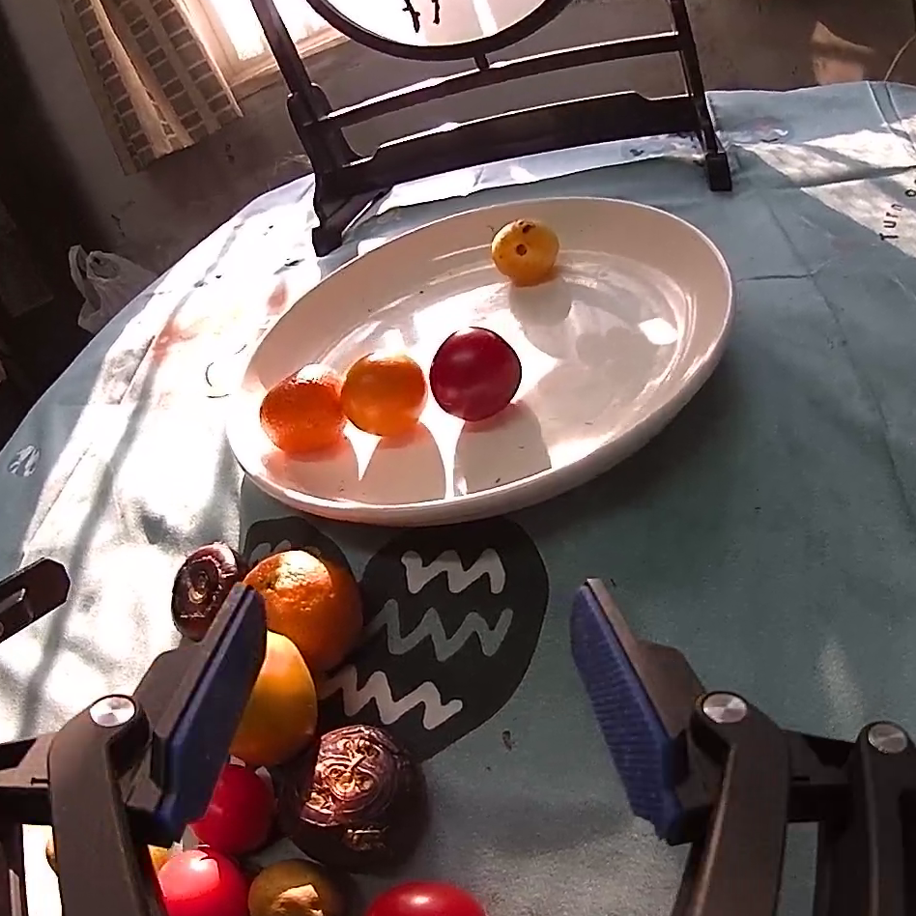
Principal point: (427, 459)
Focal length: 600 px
Input: How is the dark red plum positioned relative to the camera? Give its x, y, z in cm, where the axes are x right, y down, z forward.
Output: 2.2, -2.8, 24.2
